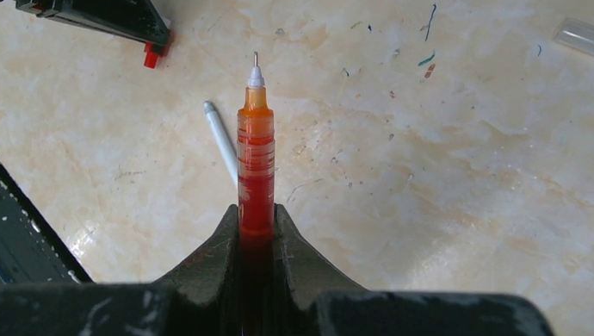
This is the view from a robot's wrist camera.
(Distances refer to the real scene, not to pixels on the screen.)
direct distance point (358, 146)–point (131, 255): 208 mm
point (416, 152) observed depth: 253 mm
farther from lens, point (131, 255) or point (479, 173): point (131, 255)
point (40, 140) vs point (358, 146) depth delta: 68 mm
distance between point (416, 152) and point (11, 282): 379 mm
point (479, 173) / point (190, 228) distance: 211 mm
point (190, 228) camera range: 293 mm
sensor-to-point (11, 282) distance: 334 mm
